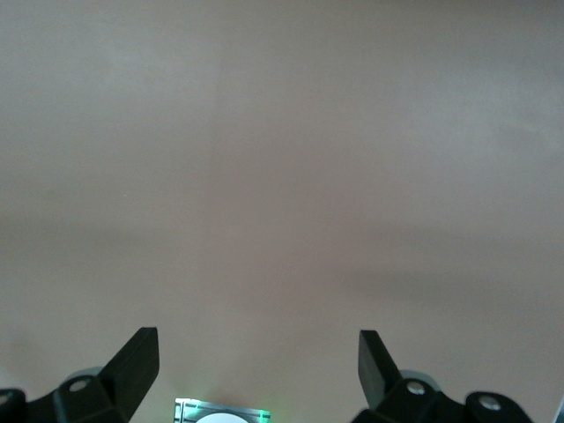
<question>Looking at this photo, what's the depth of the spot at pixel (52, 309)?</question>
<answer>65.5 centimeters</answer>
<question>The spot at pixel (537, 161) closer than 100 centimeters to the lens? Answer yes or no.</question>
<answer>yes</answer>
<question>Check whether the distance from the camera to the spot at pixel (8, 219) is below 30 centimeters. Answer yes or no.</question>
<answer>no</answer>
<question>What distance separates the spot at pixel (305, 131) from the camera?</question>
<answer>56.8 centimeters</answer>
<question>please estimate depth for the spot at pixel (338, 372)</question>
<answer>67.8 centimeters</answer>
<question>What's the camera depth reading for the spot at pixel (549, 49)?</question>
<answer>53.1 centimeters</answer>
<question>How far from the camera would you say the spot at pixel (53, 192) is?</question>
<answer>59.9 centimeters</answer>
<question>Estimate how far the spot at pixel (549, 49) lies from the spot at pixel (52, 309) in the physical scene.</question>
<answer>98.0 centimeters</answer>
